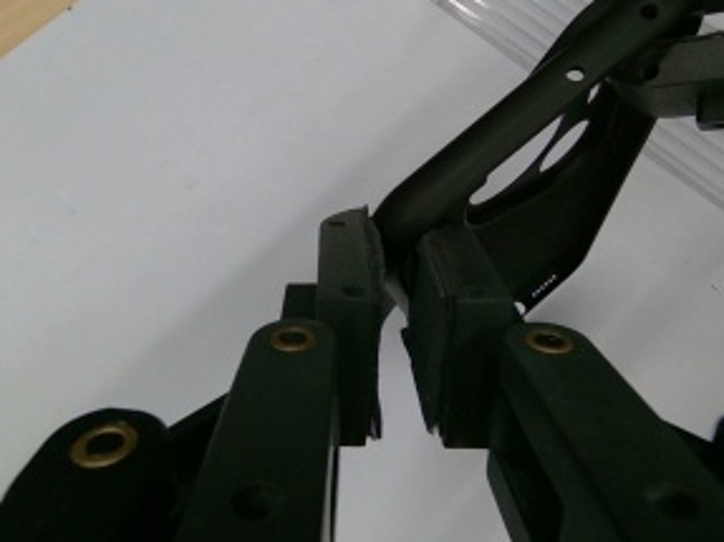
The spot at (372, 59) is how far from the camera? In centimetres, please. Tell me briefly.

The depth is 31.4 cm.

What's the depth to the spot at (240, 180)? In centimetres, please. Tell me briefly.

29.3 cm.

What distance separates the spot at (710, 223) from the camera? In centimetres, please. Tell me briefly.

The camera is 28.6 cm from the spot at (710, 223).

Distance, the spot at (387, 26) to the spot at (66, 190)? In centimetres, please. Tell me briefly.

It's about 20.3 cm.

